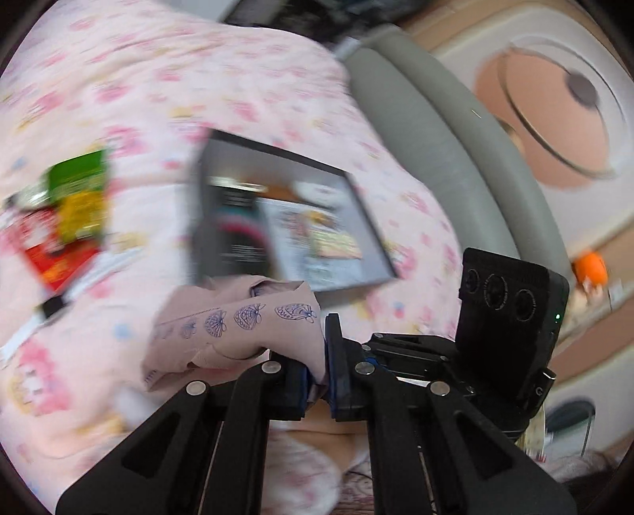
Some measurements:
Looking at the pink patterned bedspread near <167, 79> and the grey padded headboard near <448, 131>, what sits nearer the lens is the pink patterned bedspread.
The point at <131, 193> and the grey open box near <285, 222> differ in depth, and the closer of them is the point at <131, 193>.
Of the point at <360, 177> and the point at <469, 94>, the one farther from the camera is the point at <469, 94>.
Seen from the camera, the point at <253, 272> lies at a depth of 30.0cm.
